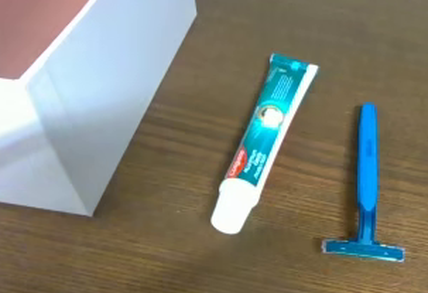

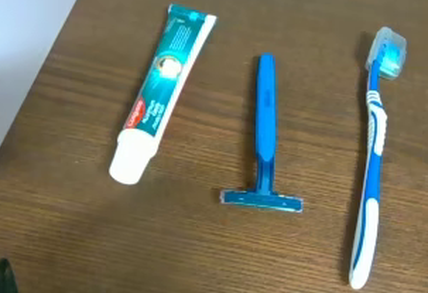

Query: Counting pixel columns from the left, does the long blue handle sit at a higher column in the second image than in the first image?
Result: No
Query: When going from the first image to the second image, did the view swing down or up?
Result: Down
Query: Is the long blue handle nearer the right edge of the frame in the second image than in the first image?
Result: No
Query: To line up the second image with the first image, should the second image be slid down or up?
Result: Down
